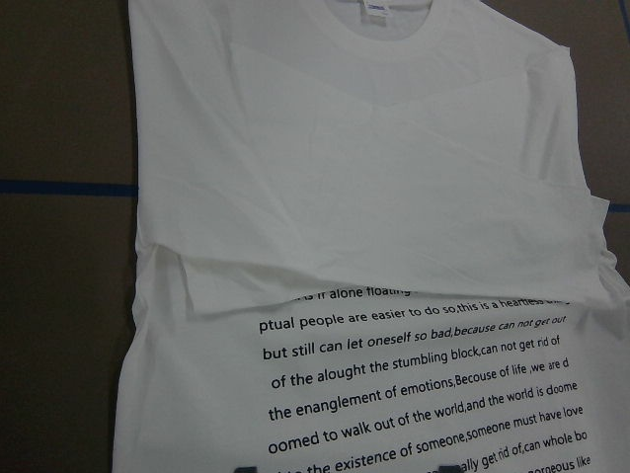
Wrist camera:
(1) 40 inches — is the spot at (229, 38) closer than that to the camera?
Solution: yes
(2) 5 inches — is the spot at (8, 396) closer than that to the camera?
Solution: no
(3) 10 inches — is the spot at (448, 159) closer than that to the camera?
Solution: no
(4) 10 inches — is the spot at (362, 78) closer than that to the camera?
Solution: no
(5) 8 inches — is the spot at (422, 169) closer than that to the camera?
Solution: no
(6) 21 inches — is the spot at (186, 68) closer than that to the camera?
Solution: yes
